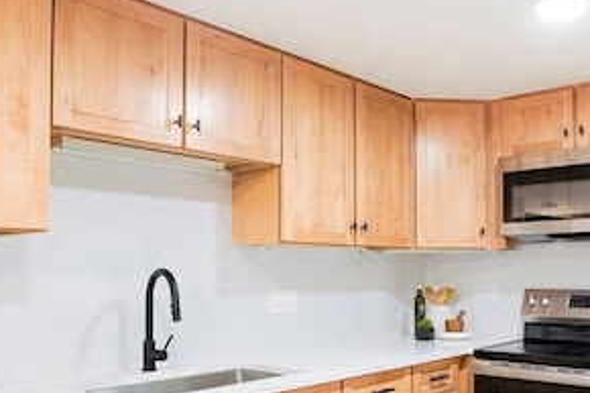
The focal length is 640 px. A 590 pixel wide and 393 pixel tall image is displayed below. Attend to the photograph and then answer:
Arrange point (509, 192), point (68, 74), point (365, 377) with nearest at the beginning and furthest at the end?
point (68, 74)
point (365, 377)
point (509, 192)

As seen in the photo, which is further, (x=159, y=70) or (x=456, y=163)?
(x=456, y=163)

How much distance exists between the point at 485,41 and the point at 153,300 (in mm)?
1639

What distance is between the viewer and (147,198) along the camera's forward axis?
101 inches

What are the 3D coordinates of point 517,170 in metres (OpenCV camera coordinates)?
(1.13, -0.13, 3.16)

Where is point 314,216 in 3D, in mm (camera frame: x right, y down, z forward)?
(90, 94, 2761)

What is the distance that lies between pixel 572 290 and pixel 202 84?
83.6 inches

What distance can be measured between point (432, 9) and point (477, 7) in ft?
0.50

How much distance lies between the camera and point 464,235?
3.24 meters

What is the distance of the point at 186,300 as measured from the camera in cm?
264

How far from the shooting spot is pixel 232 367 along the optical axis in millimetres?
2519

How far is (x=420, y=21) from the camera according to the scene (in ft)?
7.78

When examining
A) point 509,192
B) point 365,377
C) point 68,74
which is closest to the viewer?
point 68,74

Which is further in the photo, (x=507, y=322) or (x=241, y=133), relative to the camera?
(x=507, y=322)

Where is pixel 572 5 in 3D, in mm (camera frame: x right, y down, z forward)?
(934, -634, 2149)

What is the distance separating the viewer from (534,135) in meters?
3.15

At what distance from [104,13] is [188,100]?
1.21 ft

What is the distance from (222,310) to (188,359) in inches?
10.6

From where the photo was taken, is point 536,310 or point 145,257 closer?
point 145,257

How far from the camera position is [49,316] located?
224 centimetres

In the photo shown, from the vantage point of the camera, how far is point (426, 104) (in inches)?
133

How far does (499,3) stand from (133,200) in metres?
1.50

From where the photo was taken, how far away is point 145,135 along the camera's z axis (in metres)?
2.22
